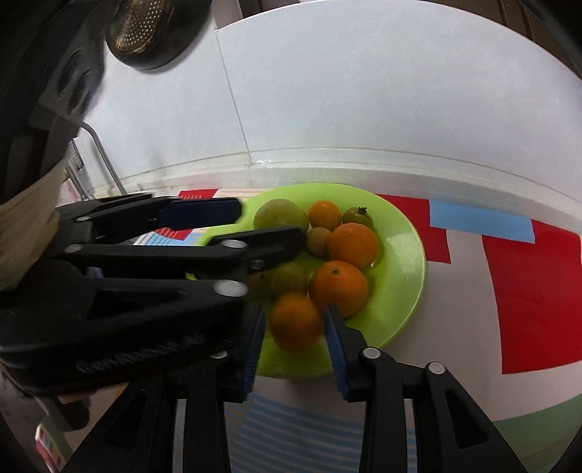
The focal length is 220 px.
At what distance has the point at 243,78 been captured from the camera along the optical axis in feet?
0.67

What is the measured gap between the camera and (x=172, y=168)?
0.35m

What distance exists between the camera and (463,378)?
0.342ft

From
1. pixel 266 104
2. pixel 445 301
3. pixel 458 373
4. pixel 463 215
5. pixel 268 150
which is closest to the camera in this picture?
pixel 458 373

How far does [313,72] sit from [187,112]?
0.20m

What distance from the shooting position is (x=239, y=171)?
0.30 m

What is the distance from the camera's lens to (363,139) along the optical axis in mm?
223

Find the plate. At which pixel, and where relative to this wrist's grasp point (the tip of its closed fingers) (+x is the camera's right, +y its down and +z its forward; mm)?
[407,262], offset (91, -27, 36)

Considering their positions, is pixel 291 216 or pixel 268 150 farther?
pixel 268 150

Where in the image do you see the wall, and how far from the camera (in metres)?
(364, 91), 0.182 metres

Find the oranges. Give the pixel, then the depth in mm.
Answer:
(352, 245), 163 mm

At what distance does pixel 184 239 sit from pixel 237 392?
0.837 feet

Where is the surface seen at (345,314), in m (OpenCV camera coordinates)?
(0.035, 0.043, 0.144)

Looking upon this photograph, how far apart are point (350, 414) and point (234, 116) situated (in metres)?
0.33

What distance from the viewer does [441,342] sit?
12.9 cm

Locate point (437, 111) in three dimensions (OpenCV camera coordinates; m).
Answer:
(0.149, -0.144, 0.164)

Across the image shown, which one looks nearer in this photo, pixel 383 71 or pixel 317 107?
pixel 383 71

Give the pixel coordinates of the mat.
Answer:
[538, 291]

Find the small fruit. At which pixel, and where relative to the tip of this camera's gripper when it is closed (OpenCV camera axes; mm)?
(358,215), offset (58, -68, 69)

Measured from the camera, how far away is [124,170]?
1.339 ft

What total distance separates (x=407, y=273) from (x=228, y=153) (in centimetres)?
28.2

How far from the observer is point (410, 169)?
0.22 meters
